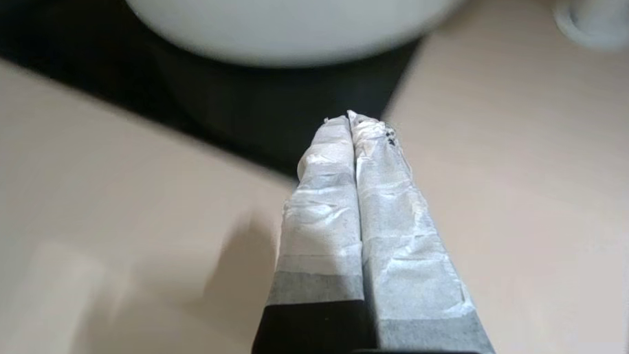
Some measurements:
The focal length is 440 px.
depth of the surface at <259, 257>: 240 millimetres
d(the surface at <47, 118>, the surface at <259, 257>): 194 millimetres
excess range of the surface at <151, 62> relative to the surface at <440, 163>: 67 millimetres
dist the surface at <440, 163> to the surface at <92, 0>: 330 millimetres
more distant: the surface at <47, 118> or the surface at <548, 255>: The surface at <47, 118>
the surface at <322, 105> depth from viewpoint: 298 millimetres
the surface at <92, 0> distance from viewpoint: 379 millimetres
